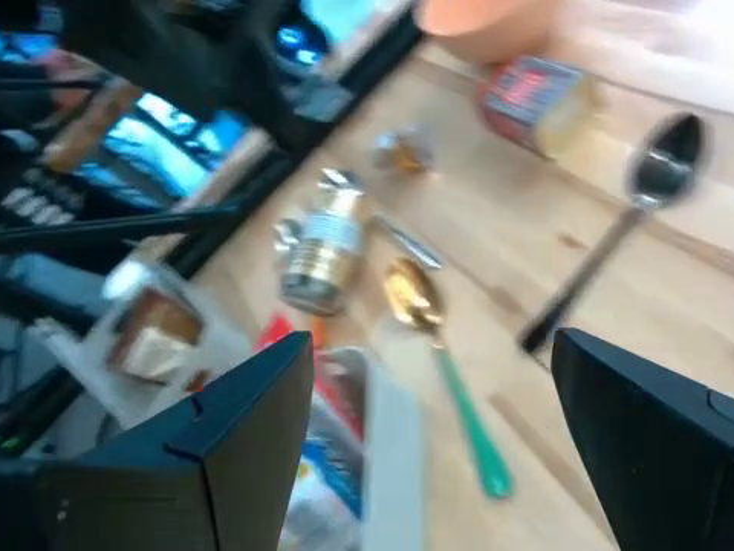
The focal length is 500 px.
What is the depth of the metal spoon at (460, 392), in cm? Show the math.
Actual size: about 19.4 cm
Endpoints: (395, 262), (511, 493)
Apparent size = sqrt((511 - 395)^2 + (493 - 262)^2) = 258 px
Distance from the camera = focal length * actual size / apparent size = 500 * 19.4 / 258 = 37.6 cm
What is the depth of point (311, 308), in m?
0.47
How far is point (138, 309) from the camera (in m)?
0.44
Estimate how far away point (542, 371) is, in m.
0.34
